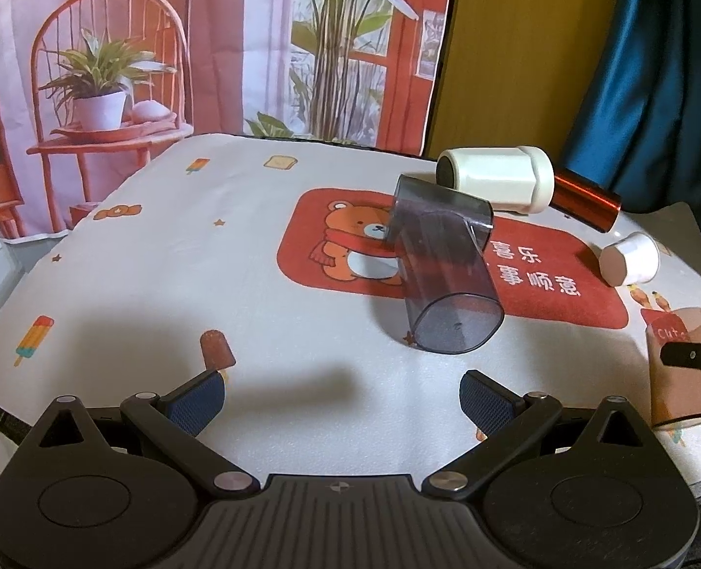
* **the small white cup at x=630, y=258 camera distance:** 317 mm
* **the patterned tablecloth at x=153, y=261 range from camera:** 291 mm
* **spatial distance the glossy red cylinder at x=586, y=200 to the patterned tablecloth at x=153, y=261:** 541 mm
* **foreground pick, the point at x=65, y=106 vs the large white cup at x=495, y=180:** the large white cup at x=495, y=180
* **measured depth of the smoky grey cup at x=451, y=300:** 220 mm
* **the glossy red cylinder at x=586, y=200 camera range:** 435 mm
